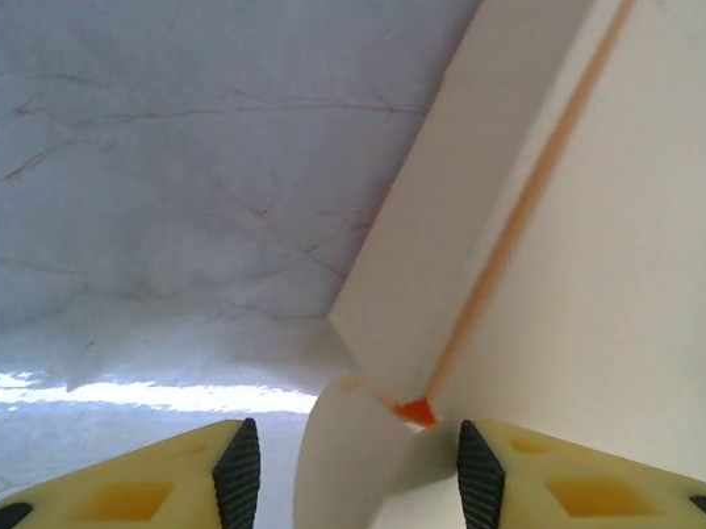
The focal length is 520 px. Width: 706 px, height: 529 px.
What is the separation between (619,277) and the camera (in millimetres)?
113

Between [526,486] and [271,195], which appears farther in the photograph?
[271,195]

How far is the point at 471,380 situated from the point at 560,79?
5.8 cm

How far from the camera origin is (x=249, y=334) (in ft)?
0.407

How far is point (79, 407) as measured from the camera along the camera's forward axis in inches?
4.46

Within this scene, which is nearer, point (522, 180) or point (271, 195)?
point (522, 180)

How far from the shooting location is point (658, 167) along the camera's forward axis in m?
0.111

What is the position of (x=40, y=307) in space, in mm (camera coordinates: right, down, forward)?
(-64, 9, 105)

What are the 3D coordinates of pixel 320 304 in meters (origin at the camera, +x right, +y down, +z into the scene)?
(-0.008, 0.010, 0.129)

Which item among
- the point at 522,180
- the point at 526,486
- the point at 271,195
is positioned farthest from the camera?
the point at 271,195

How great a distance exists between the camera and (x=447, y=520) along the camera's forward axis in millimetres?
103

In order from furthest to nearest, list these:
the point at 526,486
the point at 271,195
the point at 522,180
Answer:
the point at 271,195, the point at 522,180, the point at 526,486

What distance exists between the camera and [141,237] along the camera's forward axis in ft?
0.355

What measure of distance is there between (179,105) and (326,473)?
0.083 meters

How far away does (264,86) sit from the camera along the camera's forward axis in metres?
0.109

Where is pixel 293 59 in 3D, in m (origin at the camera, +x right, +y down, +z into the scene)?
(-0.013, -0.044, 0.110)

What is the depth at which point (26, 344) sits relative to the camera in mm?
106

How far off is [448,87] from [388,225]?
0.116 feet

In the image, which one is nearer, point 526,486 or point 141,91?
point 526,486

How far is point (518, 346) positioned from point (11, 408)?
0.105 meters

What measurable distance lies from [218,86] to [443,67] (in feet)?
0.178

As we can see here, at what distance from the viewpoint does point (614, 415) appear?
125 millimetres

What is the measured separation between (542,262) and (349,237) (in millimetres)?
47
